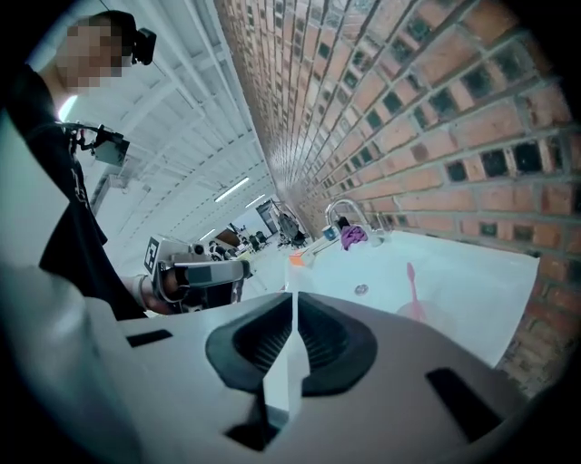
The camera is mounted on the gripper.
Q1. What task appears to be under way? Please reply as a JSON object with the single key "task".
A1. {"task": "manipulating items at a sink with a hand-held gripper"}

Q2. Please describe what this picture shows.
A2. A wide-angle view from a gripper shows a white sink with a curved faucet, a purple cloth and a pink item beside a brick wall, with a person in dark clothing on the left holding a device in a large indoor space.

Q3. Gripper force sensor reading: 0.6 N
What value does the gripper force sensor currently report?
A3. 0.6 N

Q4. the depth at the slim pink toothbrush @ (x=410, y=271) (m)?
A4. 0.202 m

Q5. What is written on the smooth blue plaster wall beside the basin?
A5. The wall is brick, not smooth blue plaster.

